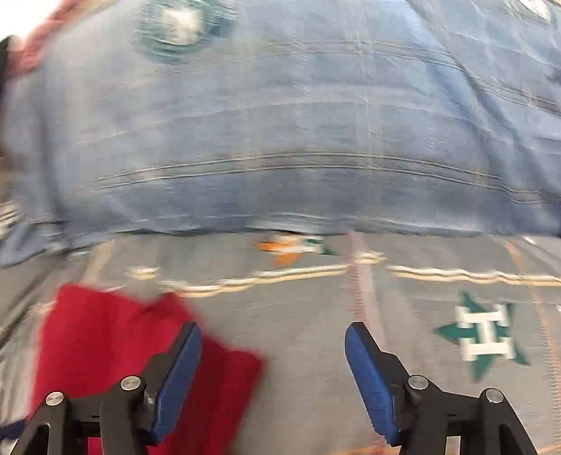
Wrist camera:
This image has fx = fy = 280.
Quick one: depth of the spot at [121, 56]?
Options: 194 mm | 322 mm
322 mm
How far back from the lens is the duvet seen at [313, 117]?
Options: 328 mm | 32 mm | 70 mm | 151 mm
328 mm
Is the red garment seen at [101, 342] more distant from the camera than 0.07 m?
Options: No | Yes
Yes
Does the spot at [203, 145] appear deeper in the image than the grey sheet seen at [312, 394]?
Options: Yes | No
Yes
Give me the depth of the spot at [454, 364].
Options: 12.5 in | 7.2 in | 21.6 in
7.2 in
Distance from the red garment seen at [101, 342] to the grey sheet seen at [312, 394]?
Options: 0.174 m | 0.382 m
0.174 m
